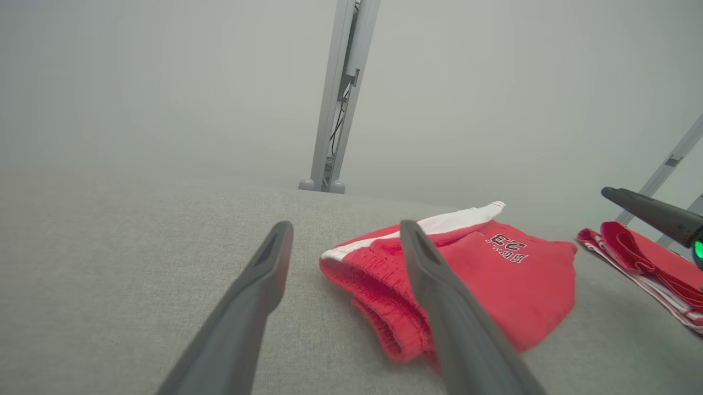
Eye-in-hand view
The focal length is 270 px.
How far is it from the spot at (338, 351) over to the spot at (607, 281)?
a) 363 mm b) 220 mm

a

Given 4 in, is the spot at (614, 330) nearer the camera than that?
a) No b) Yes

a

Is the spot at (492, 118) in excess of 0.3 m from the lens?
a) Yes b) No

a

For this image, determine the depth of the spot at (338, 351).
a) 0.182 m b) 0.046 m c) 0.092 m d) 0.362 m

a

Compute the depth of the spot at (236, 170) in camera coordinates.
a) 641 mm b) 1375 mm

a

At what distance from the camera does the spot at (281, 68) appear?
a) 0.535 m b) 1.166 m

a

